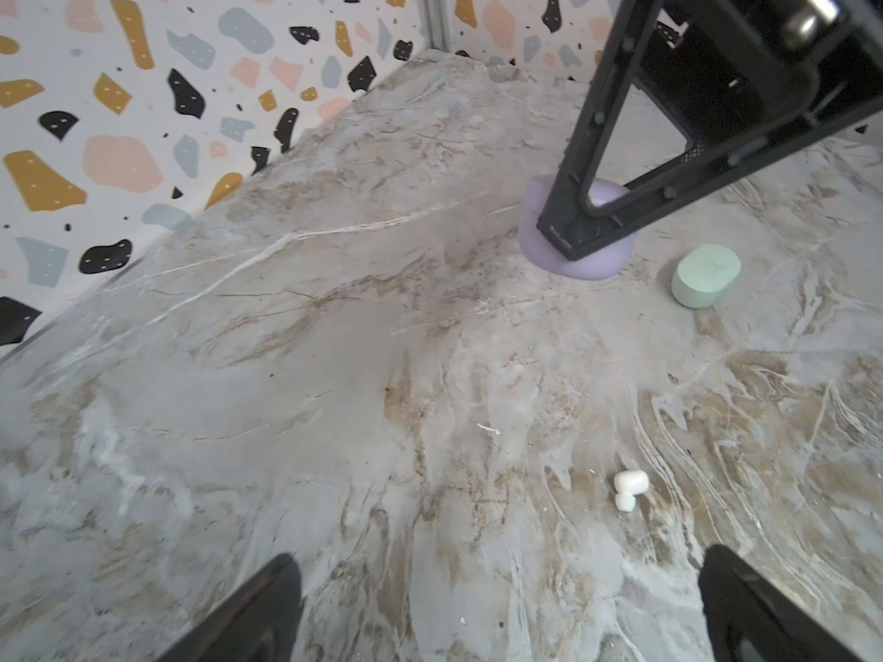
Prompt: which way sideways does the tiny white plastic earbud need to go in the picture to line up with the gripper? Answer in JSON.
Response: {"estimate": "left"}

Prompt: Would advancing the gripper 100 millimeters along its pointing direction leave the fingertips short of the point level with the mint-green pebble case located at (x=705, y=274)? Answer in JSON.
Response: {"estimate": true}

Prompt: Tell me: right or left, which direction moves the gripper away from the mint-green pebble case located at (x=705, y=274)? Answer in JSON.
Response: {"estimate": "left"}

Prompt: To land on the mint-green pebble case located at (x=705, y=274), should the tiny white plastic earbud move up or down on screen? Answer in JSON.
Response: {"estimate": "up"}

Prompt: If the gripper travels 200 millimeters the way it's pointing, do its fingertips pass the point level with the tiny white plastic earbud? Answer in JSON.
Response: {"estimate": true}

